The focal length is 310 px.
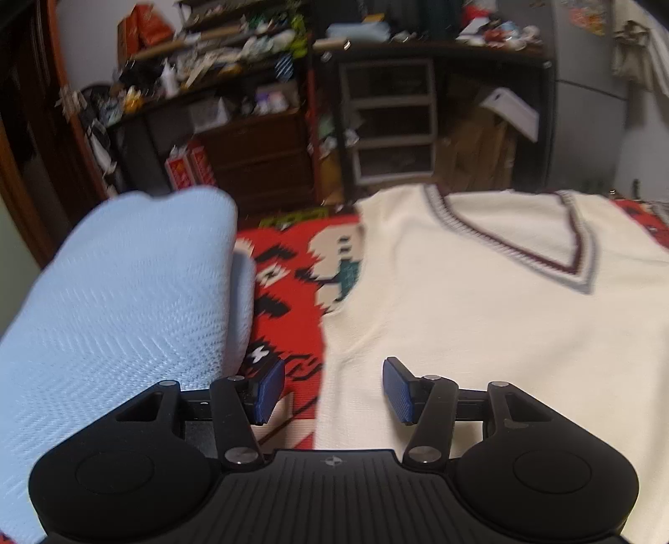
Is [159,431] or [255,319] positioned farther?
[255,319]

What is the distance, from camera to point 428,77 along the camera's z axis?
3.874ft

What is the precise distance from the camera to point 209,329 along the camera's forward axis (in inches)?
5.90

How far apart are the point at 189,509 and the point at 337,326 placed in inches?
6.42

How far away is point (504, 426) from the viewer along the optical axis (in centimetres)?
6.6

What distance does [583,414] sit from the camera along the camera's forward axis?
0.12 meters

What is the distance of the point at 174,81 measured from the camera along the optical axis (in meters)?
1.04

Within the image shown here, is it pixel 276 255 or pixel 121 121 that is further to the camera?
pixel 121 121

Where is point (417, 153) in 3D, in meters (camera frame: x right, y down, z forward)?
(0.426, -0.710, 1.451)

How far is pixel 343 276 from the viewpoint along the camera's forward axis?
0.26 meters

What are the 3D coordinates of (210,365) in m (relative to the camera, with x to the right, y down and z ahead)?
(-0.059, 0.035, 0.138)

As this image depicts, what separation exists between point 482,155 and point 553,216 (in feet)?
3.66

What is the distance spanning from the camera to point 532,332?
6.92 inches

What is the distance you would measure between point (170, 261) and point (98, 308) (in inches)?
2.12

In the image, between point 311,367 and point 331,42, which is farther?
point 331,42

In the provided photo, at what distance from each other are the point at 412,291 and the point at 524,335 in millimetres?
86

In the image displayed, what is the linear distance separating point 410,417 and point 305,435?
0.272 ft

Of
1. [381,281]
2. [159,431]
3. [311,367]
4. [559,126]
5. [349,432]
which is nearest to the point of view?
[159,431]

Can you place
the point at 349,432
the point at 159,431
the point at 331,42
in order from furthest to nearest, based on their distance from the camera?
the point at 331,42 → the point at 349,432 → the point at 159,431

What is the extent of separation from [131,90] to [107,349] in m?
1.67

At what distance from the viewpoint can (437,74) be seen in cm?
116.8

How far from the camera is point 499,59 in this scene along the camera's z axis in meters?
0.83

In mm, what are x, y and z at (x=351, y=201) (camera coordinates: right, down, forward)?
(74, -395, 1318)
